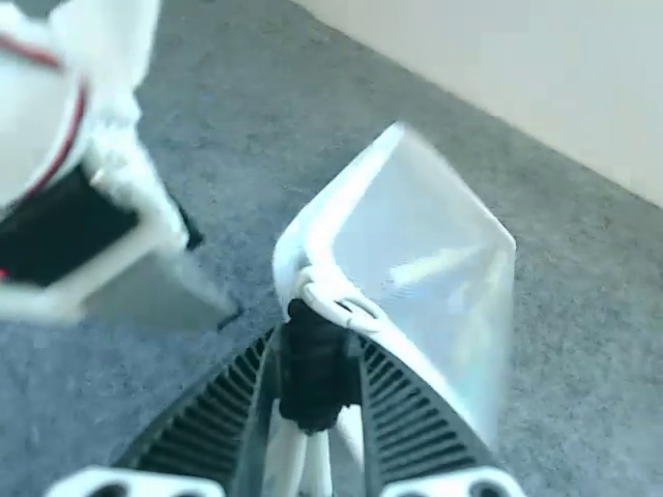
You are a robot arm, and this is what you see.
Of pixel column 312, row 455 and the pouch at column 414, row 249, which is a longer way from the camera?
pouch at column 414, row 249

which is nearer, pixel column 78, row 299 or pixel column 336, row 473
pixel column 78, row 299

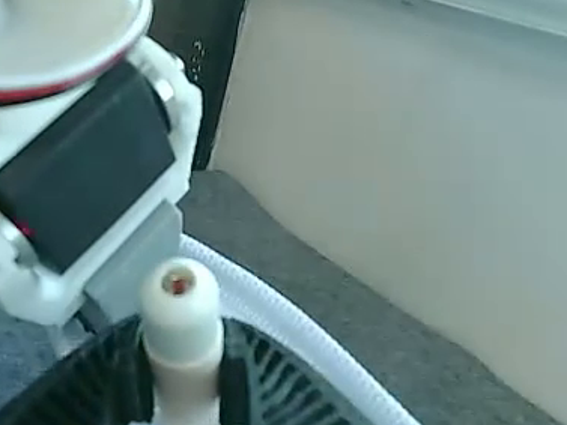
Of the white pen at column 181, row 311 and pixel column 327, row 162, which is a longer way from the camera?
pixel column 327, row 162

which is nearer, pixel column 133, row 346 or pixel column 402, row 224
pixel column 133, row 346

